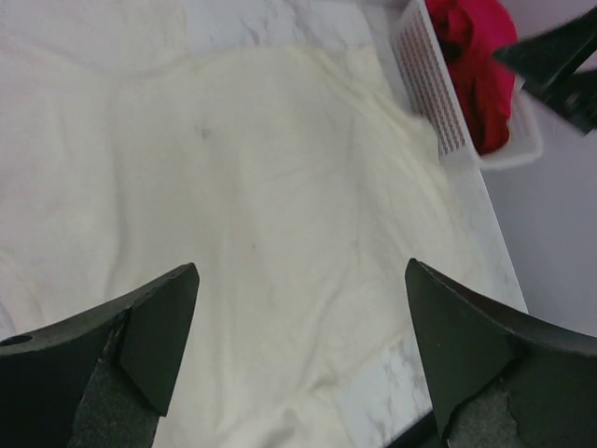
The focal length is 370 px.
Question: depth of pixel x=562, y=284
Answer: The depth is 0.745m.

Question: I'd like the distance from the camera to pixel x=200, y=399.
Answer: Approximately 0.395m.

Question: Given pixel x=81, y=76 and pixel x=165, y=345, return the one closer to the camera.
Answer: Pixel x=165, y=345.

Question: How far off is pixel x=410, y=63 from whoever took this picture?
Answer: Depth: 0.654m.

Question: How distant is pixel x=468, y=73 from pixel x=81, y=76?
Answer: My estimate is 0.586m.

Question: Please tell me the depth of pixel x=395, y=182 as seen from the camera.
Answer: It's roughly 0.617m from the lens.

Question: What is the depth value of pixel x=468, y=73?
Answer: 0.628m or so.

